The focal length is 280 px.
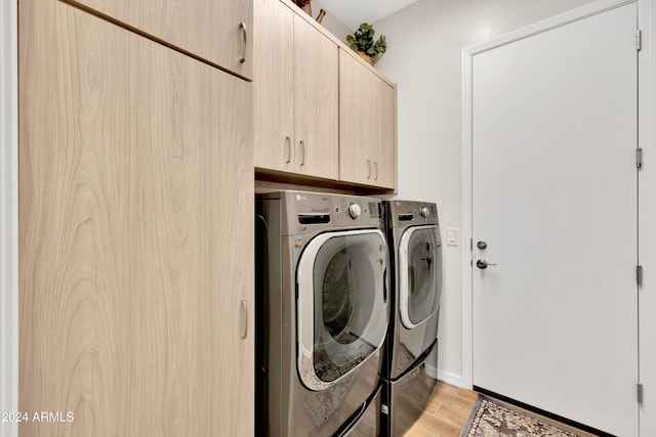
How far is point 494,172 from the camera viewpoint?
1869 mm

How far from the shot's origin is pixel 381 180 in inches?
85.1

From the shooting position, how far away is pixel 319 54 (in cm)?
164

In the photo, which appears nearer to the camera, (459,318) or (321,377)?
(321,377)

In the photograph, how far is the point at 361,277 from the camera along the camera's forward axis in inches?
55.0

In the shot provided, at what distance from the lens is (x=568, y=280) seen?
5.39 ft

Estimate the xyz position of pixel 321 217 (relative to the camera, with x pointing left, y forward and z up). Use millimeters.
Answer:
(27, 1153, 4)

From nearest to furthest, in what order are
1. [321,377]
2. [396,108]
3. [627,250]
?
1. [321,377]
2. [627,250]
3. [396,108]

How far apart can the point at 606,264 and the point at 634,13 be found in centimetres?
132

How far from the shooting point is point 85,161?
60cm

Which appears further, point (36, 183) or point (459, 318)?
point (459, 318)

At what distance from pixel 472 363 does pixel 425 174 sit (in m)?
1.39

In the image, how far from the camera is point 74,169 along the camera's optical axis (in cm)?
59

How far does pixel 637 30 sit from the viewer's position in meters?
1.46

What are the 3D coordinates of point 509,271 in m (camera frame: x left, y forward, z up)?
(-1.18, 1.82, -0.34)

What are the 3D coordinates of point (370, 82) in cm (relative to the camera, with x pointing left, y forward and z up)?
(-31, 203, 98)

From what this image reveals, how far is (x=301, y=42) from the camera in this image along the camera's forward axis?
154 cm

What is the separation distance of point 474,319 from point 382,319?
910 mm

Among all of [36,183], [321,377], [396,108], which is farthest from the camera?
[396,108]

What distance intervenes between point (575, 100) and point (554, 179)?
0.45 metres

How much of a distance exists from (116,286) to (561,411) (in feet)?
7.71

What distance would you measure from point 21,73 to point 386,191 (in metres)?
2.14

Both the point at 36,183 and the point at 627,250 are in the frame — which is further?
the point at 627,250
